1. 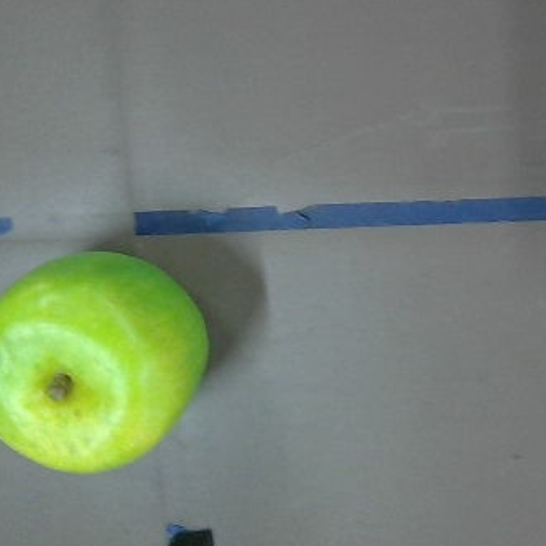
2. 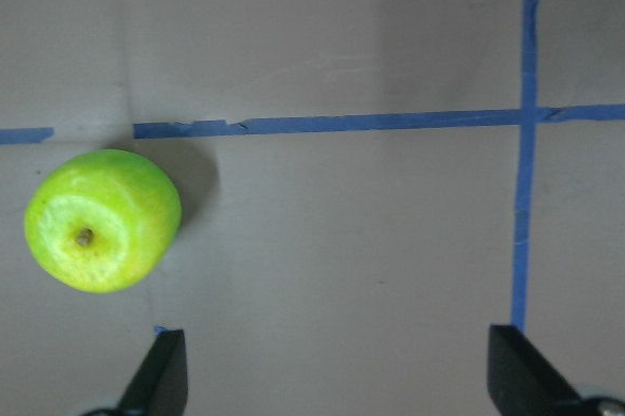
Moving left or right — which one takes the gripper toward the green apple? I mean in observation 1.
Left
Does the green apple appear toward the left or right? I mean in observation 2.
Left
